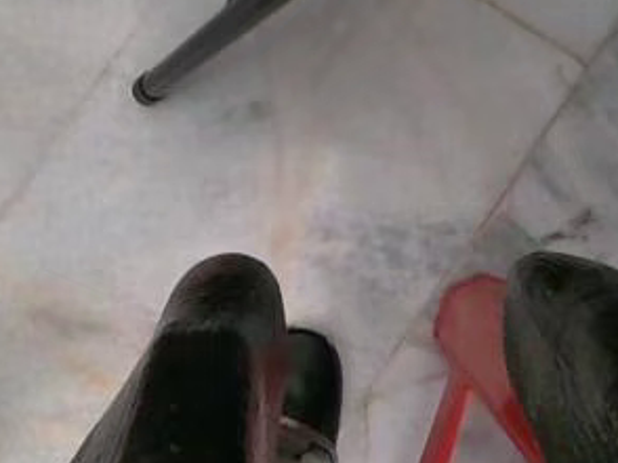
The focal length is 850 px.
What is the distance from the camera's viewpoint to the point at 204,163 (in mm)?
671

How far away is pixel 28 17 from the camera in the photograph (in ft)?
2.236

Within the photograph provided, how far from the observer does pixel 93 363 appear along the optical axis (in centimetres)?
66.6

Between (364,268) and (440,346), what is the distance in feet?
0.272

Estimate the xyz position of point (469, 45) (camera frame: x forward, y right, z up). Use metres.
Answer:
(0.669, 0.127, 0.146)

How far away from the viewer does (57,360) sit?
667 mm

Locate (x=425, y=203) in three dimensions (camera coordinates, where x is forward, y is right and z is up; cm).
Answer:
(66.5, 9.1, 2.2)

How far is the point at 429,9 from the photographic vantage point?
67.1 centimetres

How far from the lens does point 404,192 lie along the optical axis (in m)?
0.666

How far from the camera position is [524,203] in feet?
2.177

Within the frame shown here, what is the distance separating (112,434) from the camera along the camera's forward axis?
0.068 meters

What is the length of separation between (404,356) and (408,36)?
0.820 ft

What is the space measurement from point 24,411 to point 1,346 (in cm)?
5.4

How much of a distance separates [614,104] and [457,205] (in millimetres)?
147

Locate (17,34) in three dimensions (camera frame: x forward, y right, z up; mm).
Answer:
(681, -234, 158)

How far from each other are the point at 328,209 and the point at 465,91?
0.141 meters

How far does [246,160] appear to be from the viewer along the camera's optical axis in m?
0.670

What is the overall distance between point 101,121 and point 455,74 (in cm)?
28.1
